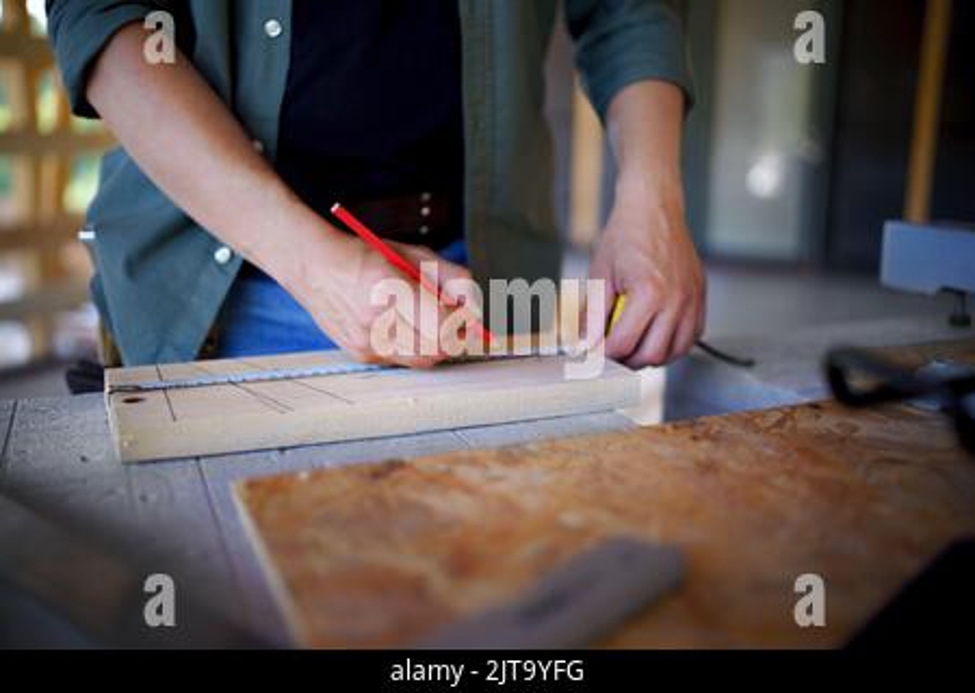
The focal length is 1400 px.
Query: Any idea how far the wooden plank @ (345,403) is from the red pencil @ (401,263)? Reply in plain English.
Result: The segment joining the wooden plank @ (345,403) and the red pencil @ (401,263) has a length of 15.5 cm.
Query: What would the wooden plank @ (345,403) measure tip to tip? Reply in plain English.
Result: Judging from the image, the wooden plank @ (345,403) is about 37.6 cm long.
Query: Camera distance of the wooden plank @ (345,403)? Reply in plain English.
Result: Measured from the camera, the wooden plank @ (345,403) is 99.0 cm away.
